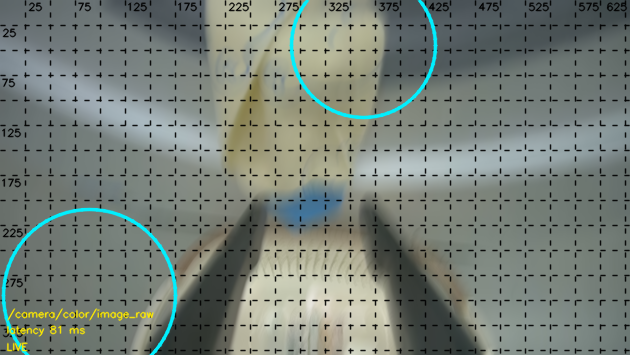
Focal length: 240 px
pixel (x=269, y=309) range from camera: 312 millimeters.
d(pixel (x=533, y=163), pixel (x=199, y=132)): 239 millimeters.
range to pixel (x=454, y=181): 177 millimeters.
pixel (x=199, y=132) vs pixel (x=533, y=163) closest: Pixel (x=533, y=163).
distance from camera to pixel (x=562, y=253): 432 millimeters.
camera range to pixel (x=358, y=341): 303 millimeters.
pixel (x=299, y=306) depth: 318 millimeters.
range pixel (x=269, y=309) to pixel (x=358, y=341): 119 millimeters.
